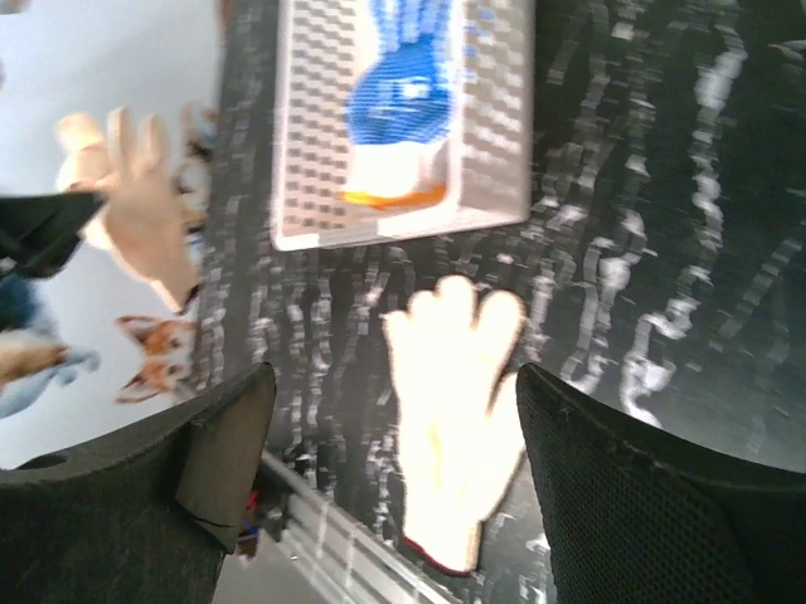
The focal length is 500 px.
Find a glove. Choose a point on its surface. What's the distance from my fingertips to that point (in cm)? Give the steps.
Where the fingertips would meet: pixel (395, 372), depth ≈ 14.9 cm
Glove: pixel (460, 437), depth ≈ 36.3 cm
Ahead = object depth - fingertip depth = 36.3 - 14.9 = 21.4 cm
Right of the fingertips ≈ 4.4 cm
Down from the fingertips ≈ 7.6 cm
Distance = √(ahead² + right² + down²) = √(21.4² + 4.4² + 7.6²) = 23.1 cm
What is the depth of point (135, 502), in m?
0.071
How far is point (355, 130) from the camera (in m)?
0.407
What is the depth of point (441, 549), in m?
0.361
